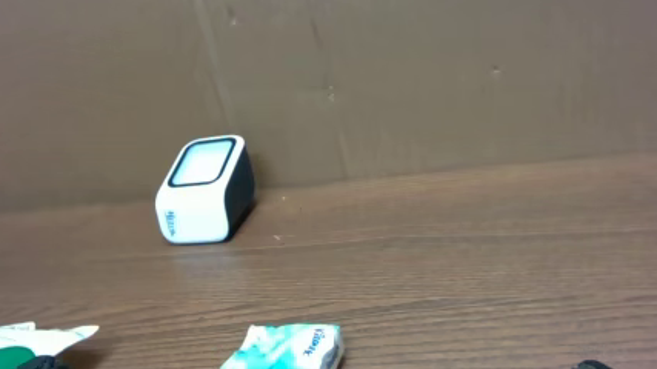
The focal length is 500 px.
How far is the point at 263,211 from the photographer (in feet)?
2.037

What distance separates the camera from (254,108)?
64.7 cm

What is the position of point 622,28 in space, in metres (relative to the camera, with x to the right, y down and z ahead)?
(0.299, -0.158, 0.508)

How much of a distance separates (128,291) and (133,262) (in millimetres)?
64

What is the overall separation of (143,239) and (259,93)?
0.232 m

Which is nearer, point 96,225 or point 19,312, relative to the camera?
point 19,312

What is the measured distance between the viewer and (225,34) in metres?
0.613

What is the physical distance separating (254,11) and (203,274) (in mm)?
308

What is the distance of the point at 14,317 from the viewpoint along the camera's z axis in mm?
506

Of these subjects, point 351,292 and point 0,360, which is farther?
point 351,292

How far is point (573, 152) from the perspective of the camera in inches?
22.63

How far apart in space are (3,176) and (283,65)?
53.9 cm

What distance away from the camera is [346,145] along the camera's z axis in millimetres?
638

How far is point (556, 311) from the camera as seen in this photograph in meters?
0.355

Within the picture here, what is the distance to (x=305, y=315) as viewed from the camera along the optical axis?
0.411 meters

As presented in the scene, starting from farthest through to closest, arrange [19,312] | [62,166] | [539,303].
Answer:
1. [62,166]
2. [19,312]
3. [539,303]

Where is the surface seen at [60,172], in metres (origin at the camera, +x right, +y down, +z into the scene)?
(-0.421, -0.018, 0.784)

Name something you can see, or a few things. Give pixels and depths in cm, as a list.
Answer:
- brown cardboard wall (459, 33): 54.7 cm
